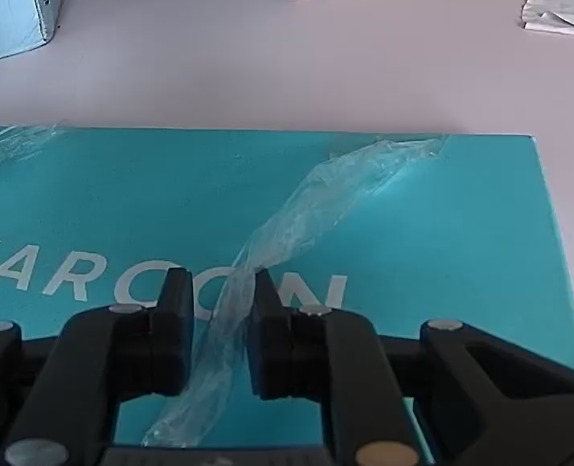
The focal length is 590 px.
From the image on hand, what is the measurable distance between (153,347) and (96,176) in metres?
0.136

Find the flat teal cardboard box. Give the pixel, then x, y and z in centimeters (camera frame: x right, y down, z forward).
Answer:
(207,216), at (-2.6, -0.5, 19.4)

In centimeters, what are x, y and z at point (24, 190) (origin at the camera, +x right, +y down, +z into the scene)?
(-10.0, -1.5, 21.4)

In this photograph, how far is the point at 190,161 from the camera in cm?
22.0

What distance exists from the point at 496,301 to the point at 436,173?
6.0 centimetres

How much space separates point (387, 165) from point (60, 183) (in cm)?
12.1

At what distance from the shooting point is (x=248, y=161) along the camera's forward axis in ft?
0.711

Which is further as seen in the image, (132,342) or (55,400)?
(132,342)

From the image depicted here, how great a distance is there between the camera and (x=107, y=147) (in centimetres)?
23.4

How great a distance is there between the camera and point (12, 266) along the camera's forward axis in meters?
0.180

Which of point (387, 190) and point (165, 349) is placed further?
point (387, 190)

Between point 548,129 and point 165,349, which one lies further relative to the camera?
point 548,129

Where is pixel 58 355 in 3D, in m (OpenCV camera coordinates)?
(-0.032, 0.018, 0.079)

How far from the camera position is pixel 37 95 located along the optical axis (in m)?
0.397

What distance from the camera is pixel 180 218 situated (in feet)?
0.638

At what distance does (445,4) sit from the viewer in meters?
0.457

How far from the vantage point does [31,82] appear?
0.416 m
